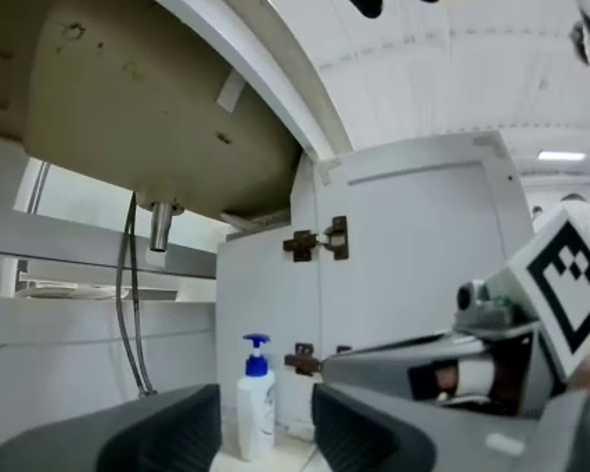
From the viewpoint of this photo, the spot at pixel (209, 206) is 43.7 centimeters away.
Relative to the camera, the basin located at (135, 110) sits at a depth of 19.5 centimeters.
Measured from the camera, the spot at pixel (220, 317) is 37.6 centimeters away.
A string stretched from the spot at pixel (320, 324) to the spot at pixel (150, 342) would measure 47.1 centimeters.
